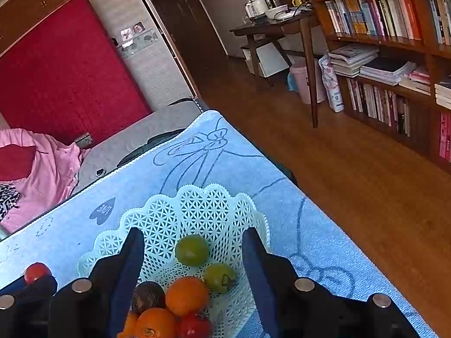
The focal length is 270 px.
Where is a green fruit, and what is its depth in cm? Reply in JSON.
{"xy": [192, 248], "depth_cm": 26.0}
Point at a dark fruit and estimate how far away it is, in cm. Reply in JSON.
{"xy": [149, 296], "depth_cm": 22.7}
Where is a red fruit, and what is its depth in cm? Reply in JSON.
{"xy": [194, 327], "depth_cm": 18.4}
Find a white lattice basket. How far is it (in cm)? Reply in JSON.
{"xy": [206, 211], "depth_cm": 29.3}
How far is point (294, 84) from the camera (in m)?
2.255
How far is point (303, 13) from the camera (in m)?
1.378
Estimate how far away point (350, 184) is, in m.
1.135
